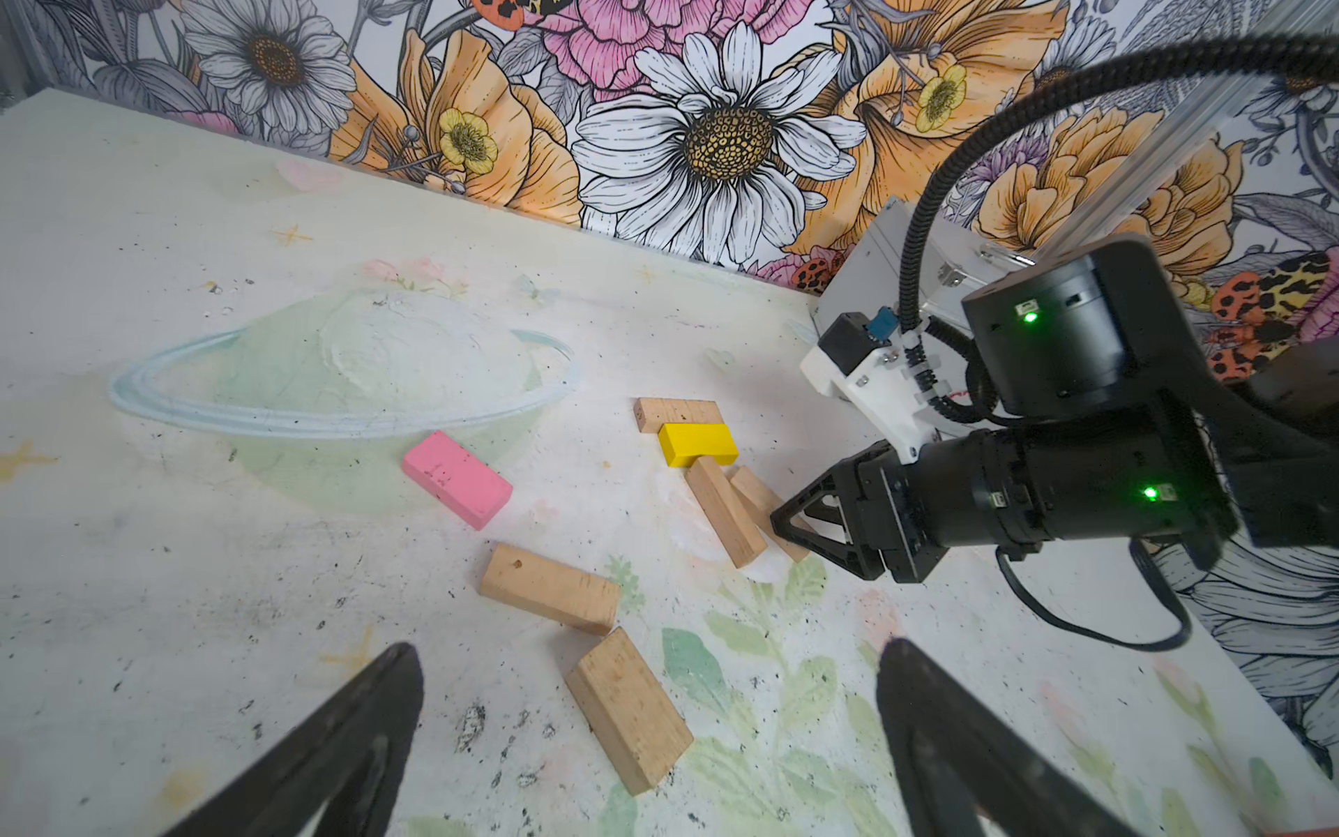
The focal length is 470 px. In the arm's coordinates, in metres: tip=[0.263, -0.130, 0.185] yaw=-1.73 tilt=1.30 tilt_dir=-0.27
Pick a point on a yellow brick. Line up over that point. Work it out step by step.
Yellow brick: pixel (685, 440)
Spot straight below the gripper: (506, 817)
Gap right in the image ≈ 0.091 m
Gap up in the image ≈ 0.217 m
Image right, in the arm's axes = (cos(yaw), sin(yaw)) = (cos(-1.73), sin(-1.73)) = (-0.159, -0.987)
Image up, in the arm's axes = (-sin(yaw), cos(yaw)) = (0.987, -0.159)
Move = gap right · image right + gap up · image up = 0.091 · (-0.159, -0.987) + 0.217 · (0.987, -0.159) = (0.200, -0.124) m
Target = tip + move = (0.263, -0.130) + (0.200, -0.124) = (0.463, -0.254) m
Distance to move = √(0.200² + (-0.124)²) = 0.235 m
Lined up before moving (within 0.02 m)? 0.235 ≥ 0.02, so no
